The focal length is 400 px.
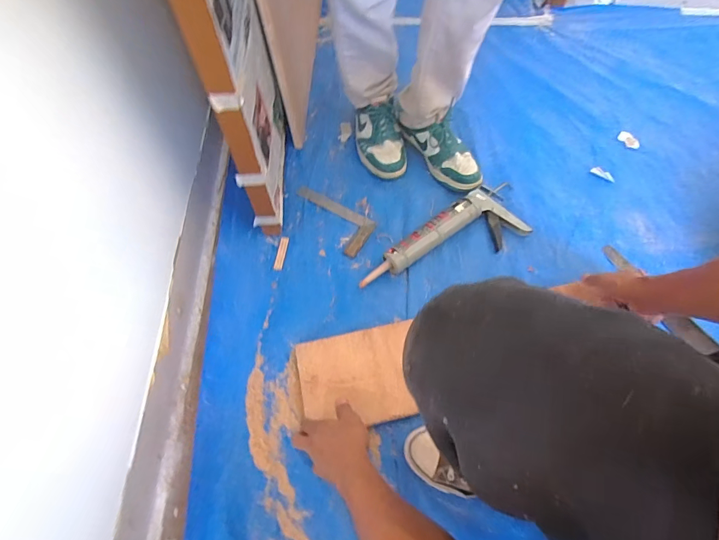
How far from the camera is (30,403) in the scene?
1.896 feet

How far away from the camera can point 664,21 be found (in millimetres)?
1159

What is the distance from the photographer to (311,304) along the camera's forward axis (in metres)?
0.786

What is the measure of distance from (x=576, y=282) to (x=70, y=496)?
89.9 centimetres

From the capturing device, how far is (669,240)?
83.9 cm

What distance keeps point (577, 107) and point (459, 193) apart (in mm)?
435

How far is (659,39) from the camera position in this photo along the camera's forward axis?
111.3 centimetres

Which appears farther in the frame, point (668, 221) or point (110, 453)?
point (668, 221)

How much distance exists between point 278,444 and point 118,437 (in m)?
0.246

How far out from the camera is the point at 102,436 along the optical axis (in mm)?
617

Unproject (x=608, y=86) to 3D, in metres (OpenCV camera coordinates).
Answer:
(0.645, -0.475, 1.049)

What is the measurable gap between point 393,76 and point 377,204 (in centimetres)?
27.3

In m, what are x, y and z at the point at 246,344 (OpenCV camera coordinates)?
(-0.206, 0.135, 0.738)

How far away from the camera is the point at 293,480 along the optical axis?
0.640 metres

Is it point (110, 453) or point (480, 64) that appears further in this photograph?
point (480, 64)

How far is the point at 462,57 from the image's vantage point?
728 millimetres

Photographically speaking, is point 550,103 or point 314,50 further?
point 314,50

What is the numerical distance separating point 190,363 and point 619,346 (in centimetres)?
66.9

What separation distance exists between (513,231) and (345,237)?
0.353 meters

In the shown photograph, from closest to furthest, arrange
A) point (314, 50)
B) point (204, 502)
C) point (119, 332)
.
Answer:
point (204, 502) → point (119, 332) → point (314, 50)

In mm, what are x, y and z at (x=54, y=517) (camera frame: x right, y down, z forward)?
(-402, 326, 533)

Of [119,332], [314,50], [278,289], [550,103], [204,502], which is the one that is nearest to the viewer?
[204,502]

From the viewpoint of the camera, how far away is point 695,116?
99.8 cm
